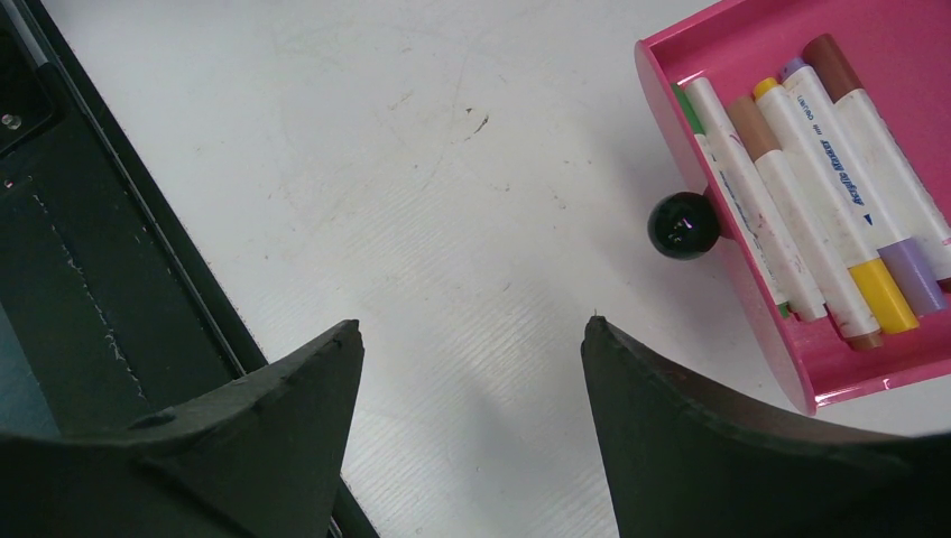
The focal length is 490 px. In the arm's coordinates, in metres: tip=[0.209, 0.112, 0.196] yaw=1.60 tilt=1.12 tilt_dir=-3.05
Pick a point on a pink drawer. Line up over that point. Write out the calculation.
Pink drawer: pixel (731, 45)
Spot straight below the gripper: (508, 362)
Gap right in the picture ≈ 0.116 m
Gap up in the picture ≈ 0.141 m
Picture right, in the arm's axes = (cos(yaw), sin(yaw)) = (cos(1.60), sin(1.60)) = (-0.029, 1.000)
Picture up, in the arm's axes = (-sin(yaw), cos(yaw)) = (-1.000, -0.029)
Move = gap right × picture right + gap up × picture up = 0.116 × (-0.029, 1.000) + 0.141 × (-1.000, -0.029) = (-0.144, 0.112) m
New position = tip + move = (0.209, 0.112) + (-0.144, 0.112) = (0.065, 0.224) m
Distance to move = √((-0.144)² + 0.112²) = 0.182 m
Lined up before moving (within 0.02 m)? 0.182 ≥ 0.02, so no
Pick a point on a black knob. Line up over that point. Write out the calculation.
Black knob: pixel (682, 224)
Spot straight below the gripper: (508, 362)
Gap right in the picture ≈ 0.084 m
Gap up in the picture ≈ 0.051 m
Picture right, in the arm's axes = (cos(yaw), sin(yaw)) = (cos(1.60), sin(1.60)) = (-0.029, 1.000)
Picture up, in the arm's axes = (-sin(yaw), cos(yaw)) = (-1.000, -0.029)
Move = gap right × picture right + gap up × picture up = 0.084 × (-0.029, 1.000) + 0.051 × (-1.000, -0.029) = (-0.053, 0.083) m
New position = tip + move = (0.209, 0.112) + (-0.053, 0.083) = (0.156, 0.195) m
Distance to move = √((-0.053)² + 0.083²) = 0.098 m
Lined up before moving (within 0.02 m)? 0.098 ≥ 0.02, so no
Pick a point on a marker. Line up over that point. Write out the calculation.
Marker: pixel (794, 277)
Spot straight below the gripper: (508, 362)
Gap right in the picture ≈ 0.130 m
Gap up in the picture ≈ 0.027 m
Picture right, in the arm's axes = (cos(yaw), sin(yaw)) = (cos(1.60), sin(1.60)) = (-0.029, 1.000)
Picture up, in the arm's axes = (-sin(yaw), cos(yaw)) = (-1.000, -0.029)
Move = gap right × picture right + gap up × picture up = 0.130 × (-0.029, 1.000) + 0.027 × (-1.000, -0.029) = (-0.031, 0.129) m
New position = tip + move = (0.209, 0.112) + (-0.031, 0.129) = (0.178, 0.241) m
Distance to move = √((-0.031)² + 0.129²) = 0.133 m
Lined up before moving (within 0.02 m)? 0.133 ≥ 0.02, so no
